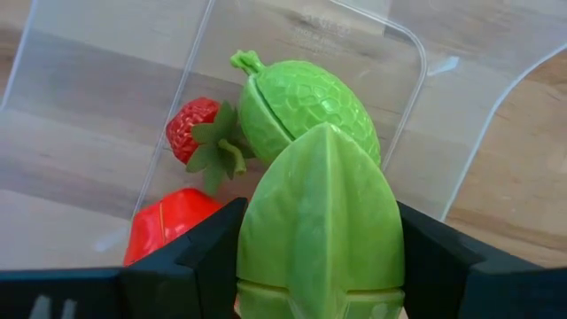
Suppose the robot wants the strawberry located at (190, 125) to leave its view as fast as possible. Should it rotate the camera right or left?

right

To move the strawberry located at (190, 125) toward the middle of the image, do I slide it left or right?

right

